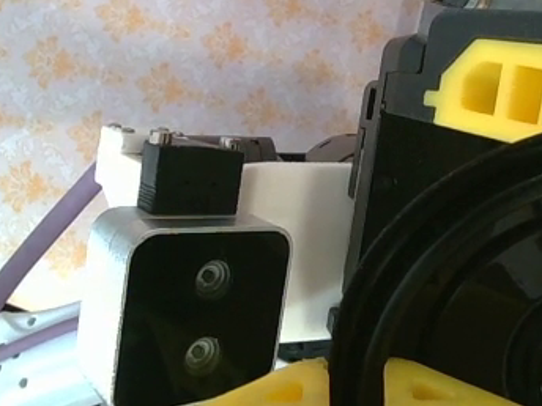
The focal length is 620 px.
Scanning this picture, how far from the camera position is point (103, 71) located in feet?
2.397

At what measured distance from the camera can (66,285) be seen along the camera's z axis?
0.723 metres

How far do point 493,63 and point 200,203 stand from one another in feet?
0.245

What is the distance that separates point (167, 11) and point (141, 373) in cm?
65.5

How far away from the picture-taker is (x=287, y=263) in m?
0.159

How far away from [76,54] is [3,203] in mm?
185

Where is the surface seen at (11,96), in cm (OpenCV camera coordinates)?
(-27.8, -11.7, 70.7)

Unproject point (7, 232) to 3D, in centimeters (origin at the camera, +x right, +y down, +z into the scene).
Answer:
(-29.2, 3.1, 74.1)

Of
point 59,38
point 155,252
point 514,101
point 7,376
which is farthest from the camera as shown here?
point 59,38

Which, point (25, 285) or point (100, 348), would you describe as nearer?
point (100, 348)

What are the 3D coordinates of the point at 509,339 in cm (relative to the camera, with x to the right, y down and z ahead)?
(3.9, 2.2, 9.8)

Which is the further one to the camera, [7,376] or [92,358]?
[7,376]

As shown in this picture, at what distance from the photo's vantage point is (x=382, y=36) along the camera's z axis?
32.97 inches

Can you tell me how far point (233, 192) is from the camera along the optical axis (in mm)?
154

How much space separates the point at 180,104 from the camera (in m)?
0.769

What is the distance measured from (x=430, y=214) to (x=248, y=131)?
2.389 feet

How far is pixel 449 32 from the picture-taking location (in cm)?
13.1

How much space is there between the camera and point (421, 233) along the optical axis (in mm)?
86

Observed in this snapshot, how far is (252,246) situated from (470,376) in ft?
0.218

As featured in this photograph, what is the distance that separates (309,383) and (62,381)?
12.23 inches

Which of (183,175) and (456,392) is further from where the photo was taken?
(183,175)

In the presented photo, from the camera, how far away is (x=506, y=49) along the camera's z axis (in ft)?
0.382

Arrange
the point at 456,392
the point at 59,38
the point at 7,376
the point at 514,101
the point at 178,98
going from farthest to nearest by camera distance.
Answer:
the point at 178,98 > the point at 59,38 > the point at 7,376 > the point at 514,101 > the point at 456,392
